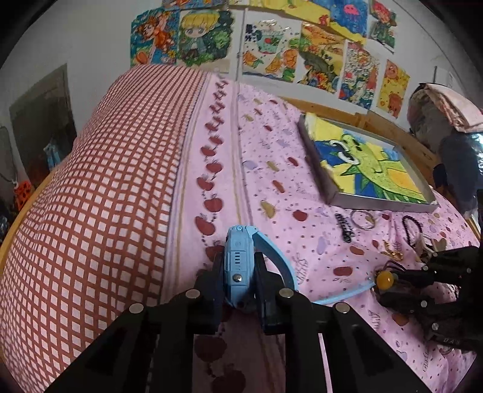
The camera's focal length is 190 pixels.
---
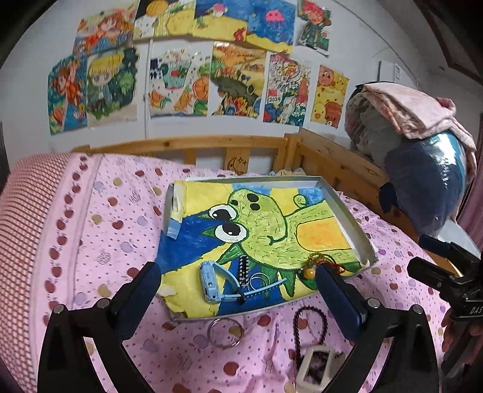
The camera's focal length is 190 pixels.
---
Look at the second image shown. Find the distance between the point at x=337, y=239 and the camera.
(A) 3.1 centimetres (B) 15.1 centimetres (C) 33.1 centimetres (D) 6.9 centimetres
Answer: C
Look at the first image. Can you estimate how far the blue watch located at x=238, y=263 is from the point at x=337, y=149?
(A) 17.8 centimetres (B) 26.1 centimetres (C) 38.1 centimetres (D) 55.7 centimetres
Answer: C
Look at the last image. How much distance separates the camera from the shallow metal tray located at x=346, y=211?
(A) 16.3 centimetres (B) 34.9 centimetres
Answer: B
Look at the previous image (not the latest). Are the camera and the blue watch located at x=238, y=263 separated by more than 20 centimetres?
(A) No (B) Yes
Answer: A
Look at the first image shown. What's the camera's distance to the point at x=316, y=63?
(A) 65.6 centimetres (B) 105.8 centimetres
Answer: A
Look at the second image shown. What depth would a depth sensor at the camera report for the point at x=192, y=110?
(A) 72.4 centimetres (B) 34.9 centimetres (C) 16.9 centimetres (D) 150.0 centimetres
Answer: A
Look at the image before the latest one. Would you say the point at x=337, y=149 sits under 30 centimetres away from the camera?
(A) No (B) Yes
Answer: A
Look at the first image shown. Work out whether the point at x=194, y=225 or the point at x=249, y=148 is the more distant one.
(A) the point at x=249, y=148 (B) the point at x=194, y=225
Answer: A
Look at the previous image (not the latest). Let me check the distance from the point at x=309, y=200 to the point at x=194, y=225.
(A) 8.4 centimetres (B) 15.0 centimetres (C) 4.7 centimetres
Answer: B
